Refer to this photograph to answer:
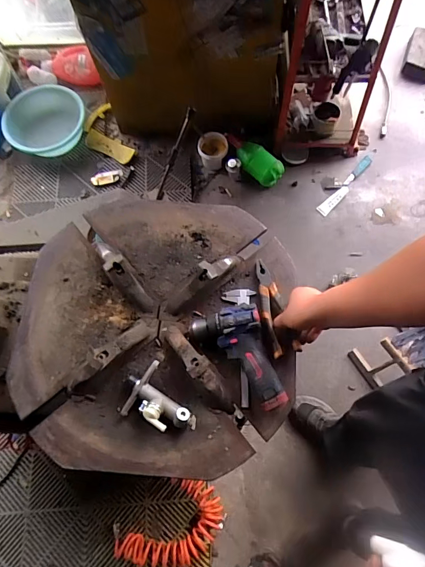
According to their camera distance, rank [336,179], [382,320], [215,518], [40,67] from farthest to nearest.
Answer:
[40,67], [336,179], [215,518], [382,320]

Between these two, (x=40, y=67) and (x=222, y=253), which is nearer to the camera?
(x=222, y=253)

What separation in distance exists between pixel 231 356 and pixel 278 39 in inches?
50.95

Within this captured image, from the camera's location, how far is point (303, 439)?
3.923 ft

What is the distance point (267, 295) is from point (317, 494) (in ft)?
2.575

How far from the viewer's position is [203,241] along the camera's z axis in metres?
0.803

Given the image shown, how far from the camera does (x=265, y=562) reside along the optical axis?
1126mm

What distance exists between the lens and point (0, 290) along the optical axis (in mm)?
989

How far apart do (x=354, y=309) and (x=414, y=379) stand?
0.210m

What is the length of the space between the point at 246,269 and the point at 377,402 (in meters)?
0.360

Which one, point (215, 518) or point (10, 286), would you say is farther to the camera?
point (215, 518)

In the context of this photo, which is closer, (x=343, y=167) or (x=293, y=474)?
(x=293, y=474)

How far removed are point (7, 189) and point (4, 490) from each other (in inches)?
48.10

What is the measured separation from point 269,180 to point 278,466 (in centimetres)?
102.6

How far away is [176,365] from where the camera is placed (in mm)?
722

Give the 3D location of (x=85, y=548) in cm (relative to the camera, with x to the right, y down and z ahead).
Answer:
(-38.1, 79.6, 117.4)

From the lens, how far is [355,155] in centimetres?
156.6

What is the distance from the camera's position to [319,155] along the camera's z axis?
1530 millimetres

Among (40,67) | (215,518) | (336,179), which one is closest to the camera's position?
(215,518)

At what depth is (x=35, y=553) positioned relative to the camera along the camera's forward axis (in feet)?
3.872

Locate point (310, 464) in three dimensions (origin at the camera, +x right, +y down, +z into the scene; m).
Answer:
(0.304, 0.562, 1.176)

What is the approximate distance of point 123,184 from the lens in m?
1.598

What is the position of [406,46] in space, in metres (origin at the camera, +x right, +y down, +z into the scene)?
(0.996, -1.215, 1.863)
